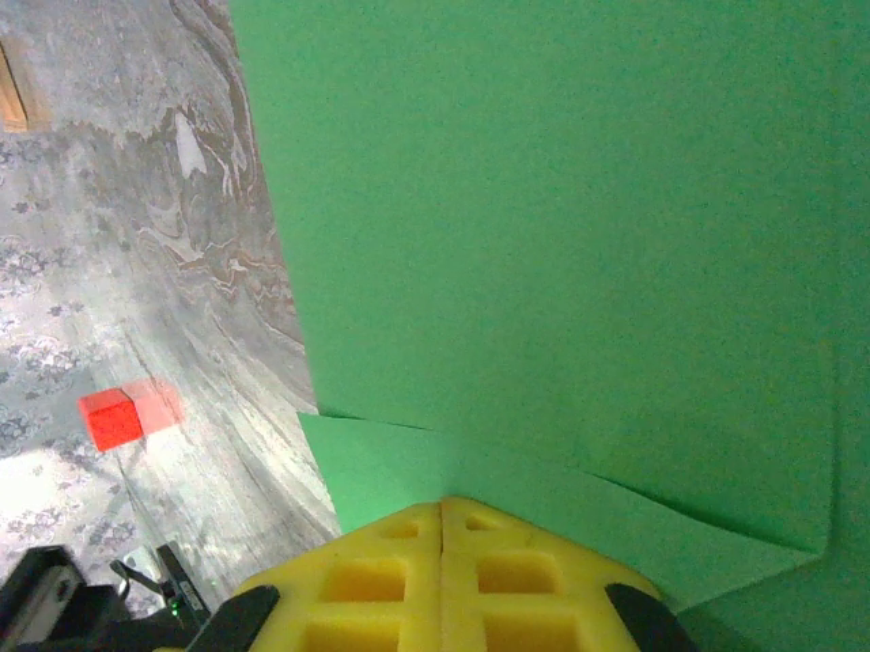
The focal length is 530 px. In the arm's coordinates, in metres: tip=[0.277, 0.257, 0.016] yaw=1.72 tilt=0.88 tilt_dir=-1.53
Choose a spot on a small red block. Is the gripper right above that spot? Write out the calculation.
Small red block: pixel (106, 410)
Where the gripper would land: (455, 519)
Gap right in the picture ≈ -0.351 m
Gap up in the picture ≈ -0.118 m (measured in the arm's xy plane; from this camera angle, the point appears above the landing spot)
Picture right, in the arm's axes = (cos(yaw), sin(yaw)) = (cos(1.72), sin(1.72)) = (-0.149, 0.989)
Picture up, in the arm's axes = (-sin(yaw), cos(yaw)) = (-0.989, -0.149)
Move = gap right × picture right + gap up × picture up = -0.351 × (-0.149, 0.989) + (-0.118) × (-0.989, -0.149) = (0.169, -0.330) m
Goal = tip + move = (0.277, 0.257) + (0.169, -0.330) = (0.446, -0.073) m
Distance to move = √(0.169² + (-0.330)²) = 0.371 m
Lined up (within 0.02 m)? 0.371 ≥ 0.02, so no
